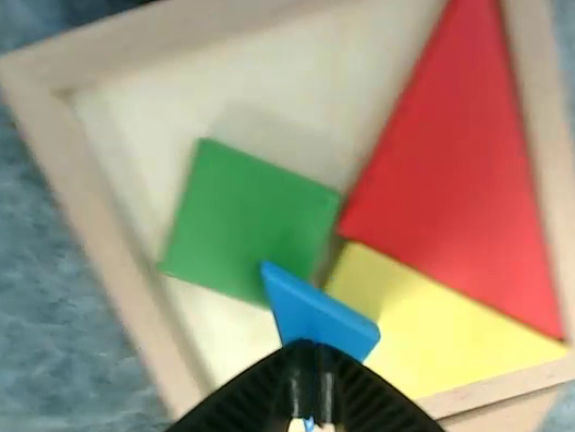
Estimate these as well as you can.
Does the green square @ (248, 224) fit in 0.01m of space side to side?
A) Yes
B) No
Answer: B
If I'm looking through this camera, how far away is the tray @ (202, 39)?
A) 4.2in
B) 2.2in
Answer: A
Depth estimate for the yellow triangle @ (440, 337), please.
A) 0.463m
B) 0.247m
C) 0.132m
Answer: C
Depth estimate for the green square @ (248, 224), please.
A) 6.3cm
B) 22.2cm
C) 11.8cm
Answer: C
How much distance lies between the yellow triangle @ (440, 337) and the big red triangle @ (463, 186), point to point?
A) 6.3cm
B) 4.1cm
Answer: B
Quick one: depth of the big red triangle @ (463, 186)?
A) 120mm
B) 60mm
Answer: A
